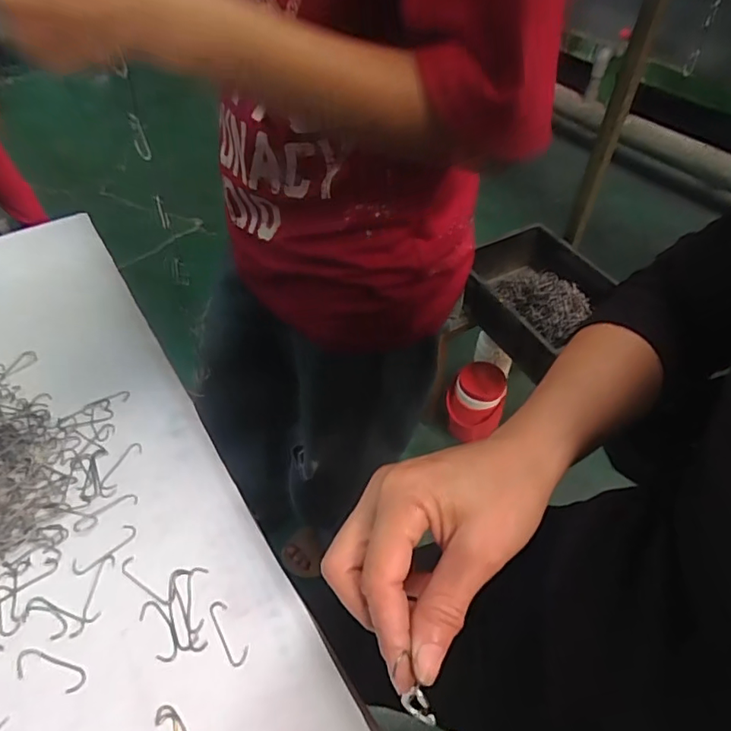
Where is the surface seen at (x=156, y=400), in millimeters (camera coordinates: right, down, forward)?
(-176, 30, 447)

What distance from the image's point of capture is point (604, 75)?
7.273ft

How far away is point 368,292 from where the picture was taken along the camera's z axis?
505 mm

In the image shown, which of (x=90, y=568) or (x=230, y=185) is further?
(x=230, y=185)

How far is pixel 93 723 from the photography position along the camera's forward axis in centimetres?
29.9

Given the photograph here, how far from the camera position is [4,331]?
0.502m

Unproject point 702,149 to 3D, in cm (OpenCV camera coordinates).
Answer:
(121.2, -77.8, 190.5)

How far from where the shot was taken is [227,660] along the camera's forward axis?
32.0 centimetres

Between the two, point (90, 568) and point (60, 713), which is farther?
point (90, 568)

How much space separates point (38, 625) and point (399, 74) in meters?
0.411

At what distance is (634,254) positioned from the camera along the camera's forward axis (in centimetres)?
205.2

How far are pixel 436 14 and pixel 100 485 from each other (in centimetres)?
39.7

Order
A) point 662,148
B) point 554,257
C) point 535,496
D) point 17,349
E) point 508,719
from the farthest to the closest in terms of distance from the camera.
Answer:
point 662,148
point 554,257
point 17,349
point 508,719
point 535,496

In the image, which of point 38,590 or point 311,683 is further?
point 38,590

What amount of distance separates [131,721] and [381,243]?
0.387 m

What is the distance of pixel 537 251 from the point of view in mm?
1228

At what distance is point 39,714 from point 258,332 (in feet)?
1.721

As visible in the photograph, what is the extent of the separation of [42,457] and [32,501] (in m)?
0.038

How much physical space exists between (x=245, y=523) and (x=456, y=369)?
1190 mm

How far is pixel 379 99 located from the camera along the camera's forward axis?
0.348 m

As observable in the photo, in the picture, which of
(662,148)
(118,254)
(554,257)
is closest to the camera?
(554,257)

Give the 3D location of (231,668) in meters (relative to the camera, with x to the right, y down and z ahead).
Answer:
(-0.080, 0.181, 0.317)

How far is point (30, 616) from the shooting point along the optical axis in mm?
335
